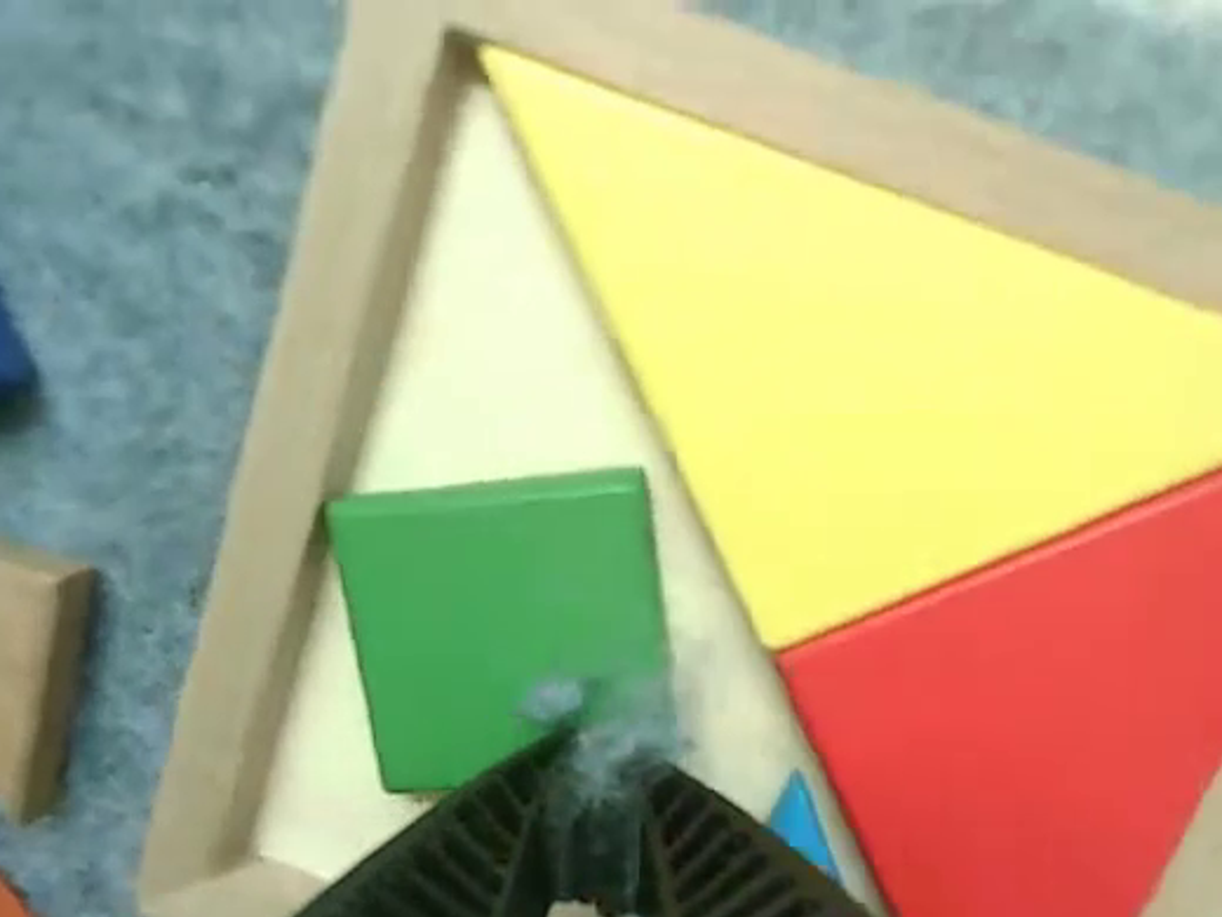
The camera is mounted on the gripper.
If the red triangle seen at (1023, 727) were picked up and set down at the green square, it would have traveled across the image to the left.
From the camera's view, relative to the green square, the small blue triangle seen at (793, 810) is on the right.
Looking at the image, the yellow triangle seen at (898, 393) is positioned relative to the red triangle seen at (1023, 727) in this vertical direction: up.
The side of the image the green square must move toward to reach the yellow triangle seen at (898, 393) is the right.
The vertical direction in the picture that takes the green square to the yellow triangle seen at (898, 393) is up.
